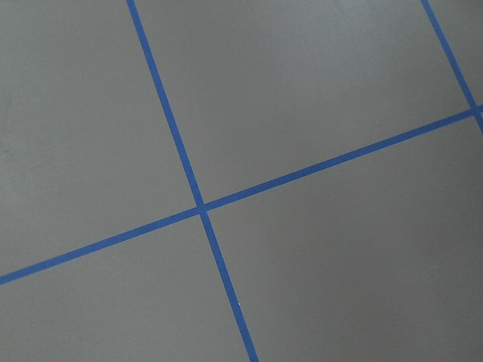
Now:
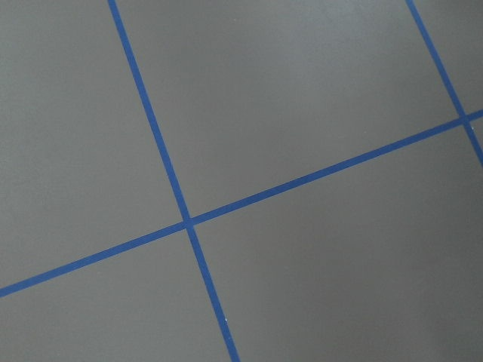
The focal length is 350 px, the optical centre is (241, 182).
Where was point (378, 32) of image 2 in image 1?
[390, 24]
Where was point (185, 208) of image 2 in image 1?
[198, 194]
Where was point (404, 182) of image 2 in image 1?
[415, 172]
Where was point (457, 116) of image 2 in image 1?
[469, 107]
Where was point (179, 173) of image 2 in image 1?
[193, 159]
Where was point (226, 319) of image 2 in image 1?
[238, 304]
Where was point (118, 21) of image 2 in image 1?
[134, 10]
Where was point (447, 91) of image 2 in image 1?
[459, 82]
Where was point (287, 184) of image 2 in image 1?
[300, 172]
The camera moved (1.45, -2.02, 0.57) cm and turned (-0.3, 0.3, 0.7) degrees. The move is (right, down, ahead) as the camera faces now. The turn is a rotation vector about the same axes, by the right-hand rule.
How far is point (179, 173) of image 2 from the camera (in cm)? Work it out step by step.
Same point in image 1: (193, 159)
Lens distortion: small
Corrected for the turn = (193, 159) rotated by (0.3, -0.3, -0.7) degrees = (191, 158)
Disparity in y = 158 - 173 = -15 px
Pixels from centre = 158 - 182 = -24 px
Depth = (focal length × move down - pixels from centre × move ahead) / disparity = (350 × (-2.02) - (-24) × 0.57) / (-15) = (-707 - (-13.68)) / (-15) = -693.32 / (-15) = 46.2 cm
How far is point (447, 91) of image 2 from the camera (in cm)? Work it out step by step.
Same point in image 1: (459, 82)
Lens distortion: small
Corrected for the turn = (459, 82) rotated by (0.3, -0.3, -0.7) degrees = (456, 78)
Disparity in y = 78 - 91 = -13 px
Pixels from centre = 78 - 182 = -104 px
Depth = (focal length × move down - pixels from centre × move ahead) / disparity = (350 × (-2.02) - (-104) × 0.57) / (-13) = (-707 - (-59.28)) / (-13) = -647.72 / (-13) = 49.8 cm
